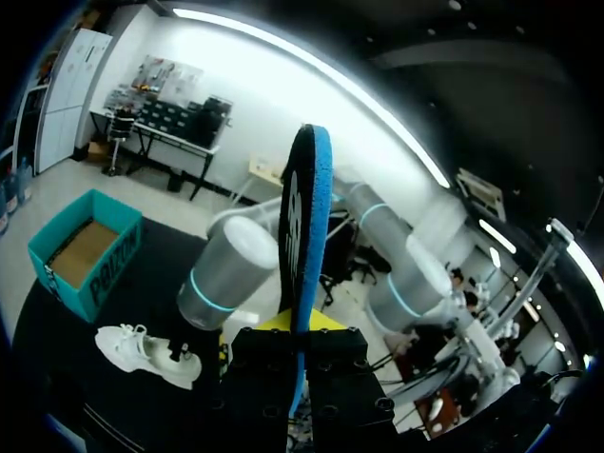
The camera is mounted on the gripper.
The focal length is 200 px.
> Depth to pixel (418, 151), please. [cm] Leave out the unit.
304.8
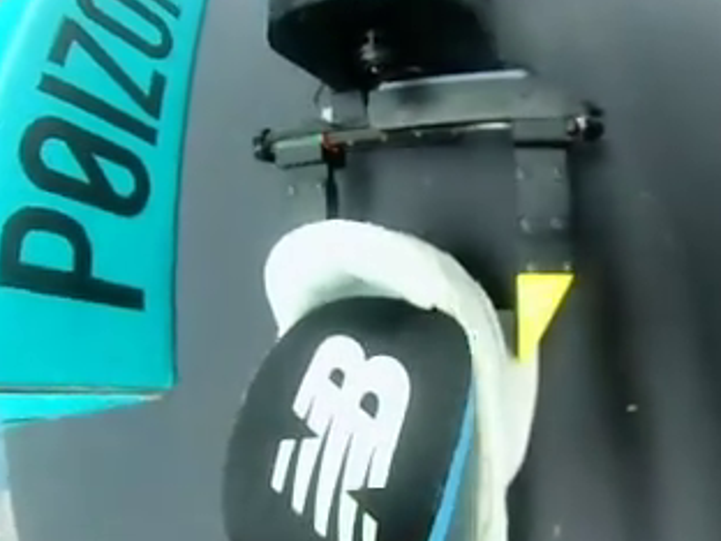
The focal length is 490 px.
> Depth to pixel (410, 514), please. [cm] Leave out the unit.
10.6
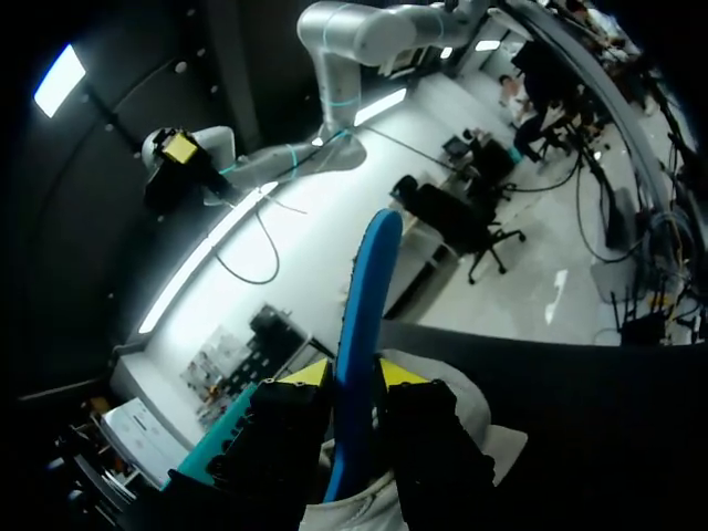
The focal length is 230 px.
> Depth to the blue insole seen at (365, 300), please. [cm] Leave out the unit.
9.8
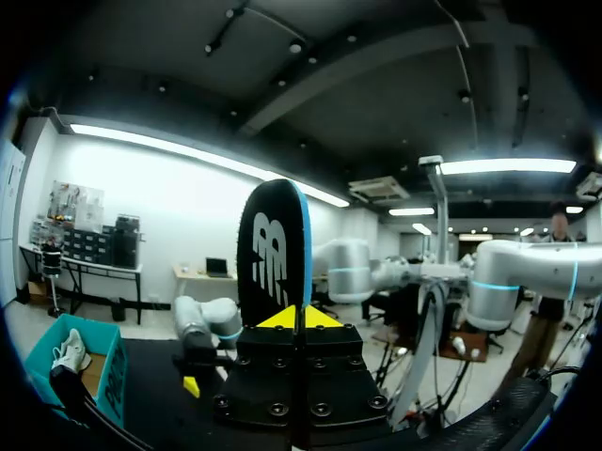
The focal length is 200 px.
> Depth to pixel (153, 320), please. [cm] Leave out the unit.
198.7
